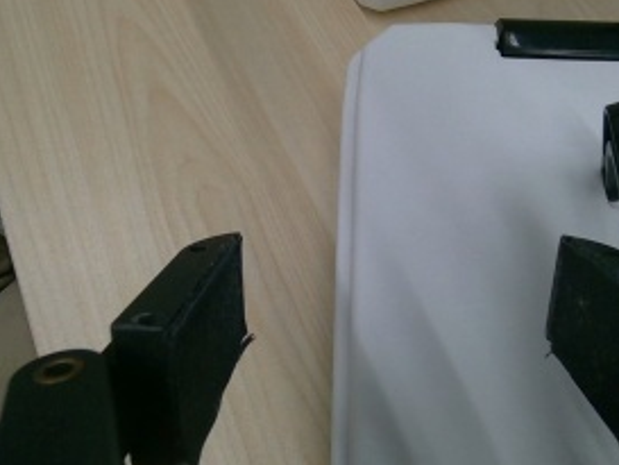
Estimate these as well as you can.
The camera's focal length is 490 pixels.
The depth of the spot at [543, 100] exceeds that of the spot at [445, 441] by 4 centimetres.
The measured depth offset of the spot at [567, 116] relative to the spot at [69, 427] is 11 centimetres.
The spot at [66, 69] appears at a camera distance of 22 centimetres.
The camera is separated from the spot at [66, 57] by 22 centimetres.
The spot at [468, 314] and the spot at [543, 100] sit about 8 centimetres from each other.
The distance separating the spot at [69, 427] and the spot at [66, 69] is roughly 20 centimetres.
